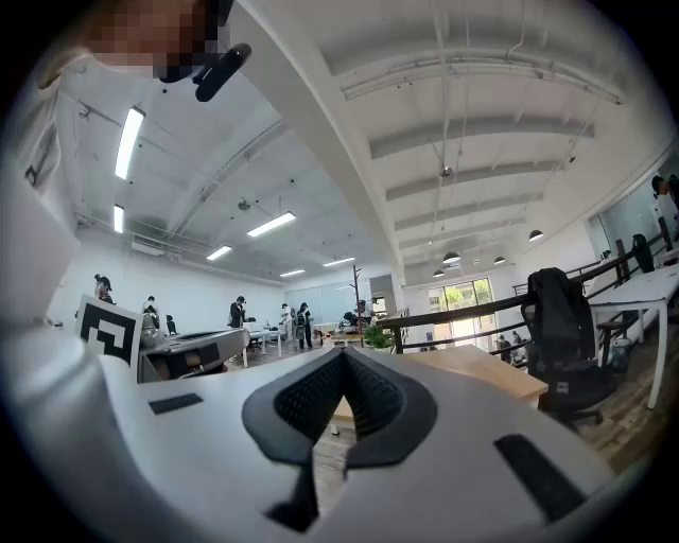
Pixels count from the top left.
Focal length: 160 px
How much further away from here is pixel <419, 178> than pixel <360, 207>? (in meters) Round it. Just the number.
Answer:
1.6
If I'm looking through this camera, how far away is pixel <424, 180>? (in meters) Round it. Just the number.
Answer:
3.3
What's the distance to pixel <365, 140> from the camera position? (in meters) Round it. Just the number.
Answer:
2.2
